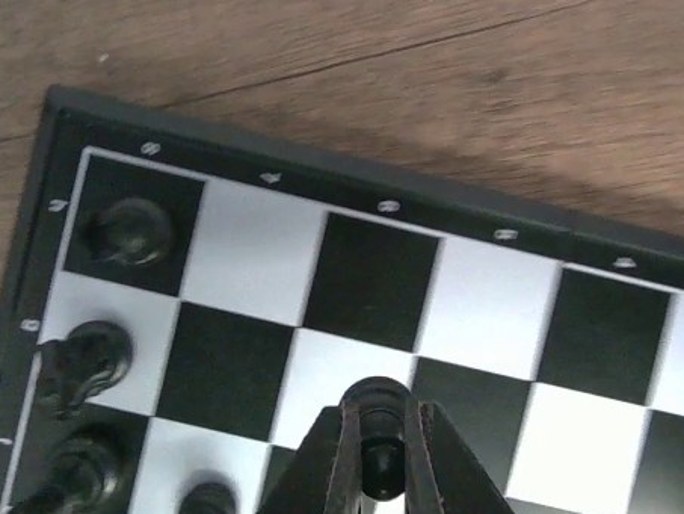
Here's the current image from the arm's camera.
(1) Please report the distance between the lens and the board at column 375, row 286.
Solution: Seen from the camera, the board at column 375, row 286 lies at a depth of 0.156 metres.
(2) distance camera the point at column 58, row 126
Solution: From the viewpoint of this photo, the point at column 58, row 126 is 0.155 metres away.
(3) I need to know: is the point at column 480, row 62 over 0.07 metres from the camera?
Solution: yep
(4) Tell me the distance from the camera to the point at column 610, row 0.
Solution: The point at column 610, row 0 has a depth from the camera of 0.164 metres.
